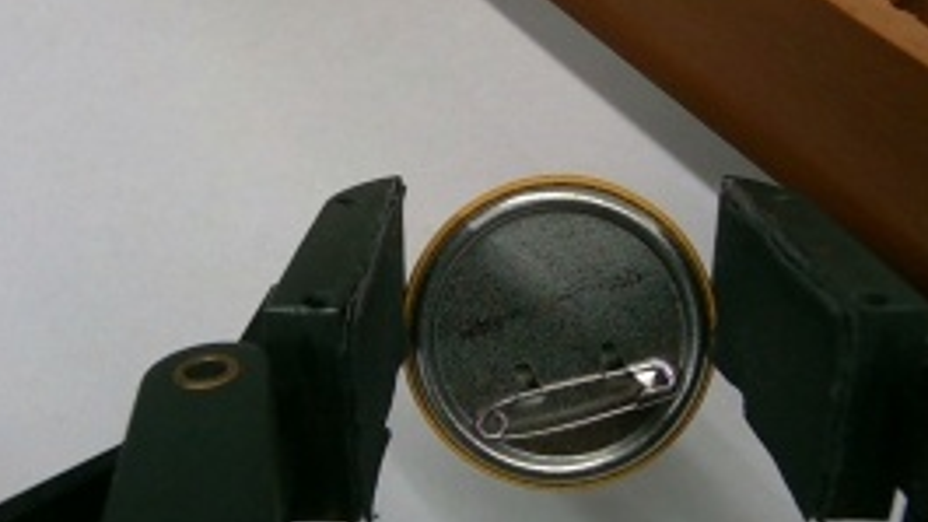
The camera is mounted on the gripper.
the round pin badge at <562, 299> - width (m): 0.04
